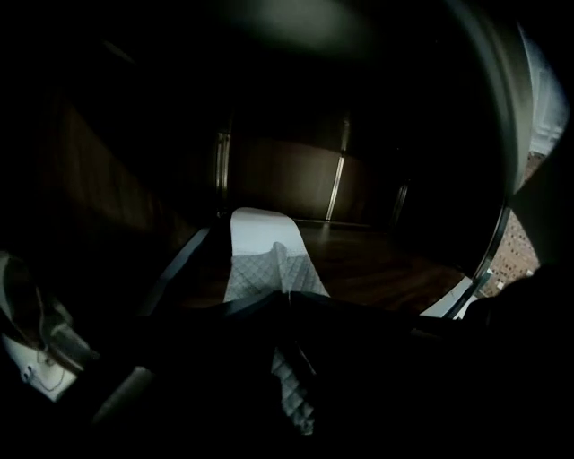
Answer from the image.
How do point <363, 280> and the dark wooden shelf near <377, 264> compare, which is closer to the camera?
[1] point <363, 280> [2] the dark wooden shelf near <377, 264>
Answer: [1]
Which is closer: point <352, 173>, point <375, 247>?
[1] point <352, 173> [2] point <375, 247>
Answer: [2]
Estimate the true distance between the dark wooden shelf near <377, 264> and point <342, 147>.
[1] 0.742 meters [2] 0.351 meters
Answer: [2]
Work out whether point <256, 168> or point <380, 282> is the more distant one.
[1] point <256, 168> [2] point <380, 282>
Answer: [1]
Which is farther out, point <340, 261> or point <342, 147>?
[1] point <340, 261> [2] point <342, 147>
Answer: [2]
